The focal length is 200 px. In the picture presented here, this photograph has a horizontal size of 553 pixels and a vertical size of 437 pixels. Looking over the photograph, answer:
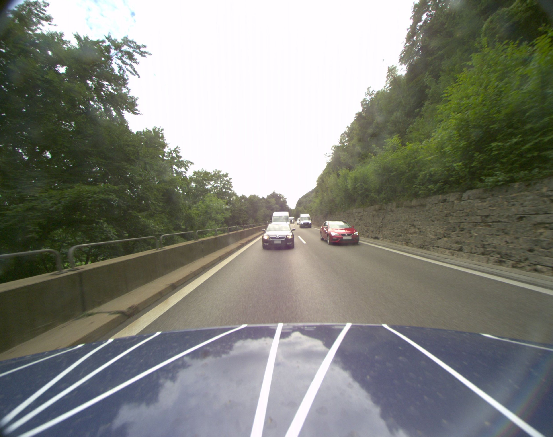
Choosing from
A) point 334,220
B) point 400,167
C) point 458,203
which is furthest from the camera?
point 334,220

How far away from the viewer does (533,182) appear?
17.3 feet

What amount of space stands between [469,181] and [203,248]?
33.7ft

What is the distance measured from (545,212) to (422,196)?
4475mm

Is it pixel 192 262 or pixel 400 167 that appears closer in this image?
pixel 192 262

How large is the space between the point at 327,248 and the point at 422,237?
14.7ft

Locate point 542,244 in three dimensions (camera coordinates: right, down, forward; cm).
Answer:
(638, 62, 470)

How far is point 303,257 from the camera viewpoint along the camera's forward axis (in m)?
8.87

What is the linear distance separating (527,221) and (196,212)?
28.9 meters

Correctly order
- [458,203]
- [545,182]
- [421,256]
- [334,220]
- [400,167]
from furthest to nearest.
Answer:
1. [334,220]
2. [400,167]
3. [421,256]
4. [458,203]
5. [545,182]

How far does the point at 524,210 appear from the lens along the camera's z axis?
5.21m

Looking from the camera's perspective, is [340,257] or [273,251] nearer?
[340,257]

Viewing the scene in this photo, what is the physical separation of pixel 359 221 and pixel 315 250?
764cm

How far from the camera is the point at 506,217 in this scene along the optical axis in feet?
18.3

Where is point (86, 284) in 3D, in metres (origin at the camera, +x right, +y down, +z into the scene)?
(-3.20, 1.11, 3.48)

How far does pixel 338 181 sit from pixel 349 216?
509 cm

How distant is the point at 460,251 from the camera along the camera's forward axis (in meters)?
6.73

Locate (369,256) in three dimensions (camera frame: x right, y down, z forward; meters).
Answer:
(4.01, 1.63, 8.62)

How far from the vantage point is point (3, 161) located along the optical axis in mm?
8757

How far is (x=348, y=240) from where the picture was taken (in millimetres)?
13424

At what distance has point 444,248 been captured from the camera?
7.45 metres

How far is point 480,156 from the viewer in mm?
6872

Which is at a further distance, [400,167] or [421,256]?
[400,167]
